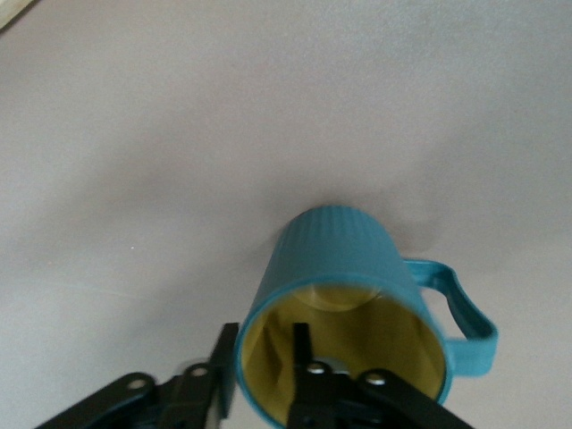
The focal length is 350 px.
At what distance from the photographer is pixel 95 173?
0.219 m

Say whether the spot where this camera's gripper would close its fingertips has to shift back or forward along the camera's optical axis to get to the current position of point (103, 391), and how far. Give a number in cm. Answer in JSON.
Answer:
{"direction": "back", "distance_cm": 5.9}

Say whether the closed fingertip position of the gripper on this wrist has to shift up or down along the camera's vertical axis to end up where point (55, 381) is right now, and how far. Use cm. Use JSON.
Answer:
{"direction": "down", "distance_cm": 8.0}

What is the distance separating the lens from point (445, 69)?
178 millimetres

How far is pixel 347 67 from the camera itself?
0.598ft

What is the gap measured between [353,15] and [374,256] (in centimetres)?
12.1

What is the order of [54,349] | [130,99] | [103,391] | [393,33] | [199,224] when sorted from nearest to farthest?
[103,391] < [393,33] < [130,99] < [199,224] < [54,349]

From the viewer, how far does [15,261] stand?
25.1 centimetres

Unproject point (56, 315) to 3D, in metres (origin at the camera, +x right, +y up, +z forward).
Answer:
(-0.179, -0.077, 0.264)

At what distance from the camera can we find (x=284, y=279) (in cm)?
13.9

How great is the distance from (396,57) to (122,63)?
150 mm

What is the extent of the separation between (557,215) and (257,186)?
176mm

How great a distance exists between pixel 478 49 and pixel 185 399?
20.1 centimetres

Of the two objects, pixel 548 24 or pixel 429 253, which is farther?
pixel 429 253

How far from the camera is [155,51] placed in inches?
7.45

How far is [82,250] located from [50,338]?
0.093 metres

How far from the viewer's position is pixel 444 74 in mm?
179

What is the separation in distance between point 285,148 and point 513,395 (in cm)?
23.9

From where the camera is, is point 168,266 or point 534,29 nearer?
point 534,29

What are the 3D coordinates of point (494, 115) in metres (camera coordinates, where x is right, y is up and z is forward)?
(0.111, 0.054, 0.183)

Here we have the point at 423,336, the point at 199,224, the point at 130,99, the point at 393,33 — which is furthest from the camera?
the point at 199,224

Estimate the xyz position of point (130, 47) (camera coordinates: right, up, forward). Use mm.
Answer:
(-88, 93, 190)

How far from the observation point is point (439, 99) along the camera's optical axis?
0.602ft

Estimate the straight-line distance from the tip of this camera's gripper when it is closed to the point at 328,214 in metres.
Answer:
0.075

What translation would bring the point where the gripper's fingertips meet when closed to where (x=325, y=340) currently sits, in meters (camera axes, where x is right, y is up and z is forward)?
(0.032, -0.012, 0.034)

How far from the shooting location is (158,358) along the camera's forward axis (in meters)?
0.269

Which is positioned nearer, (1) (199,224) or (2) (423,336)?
(2) (423,336)
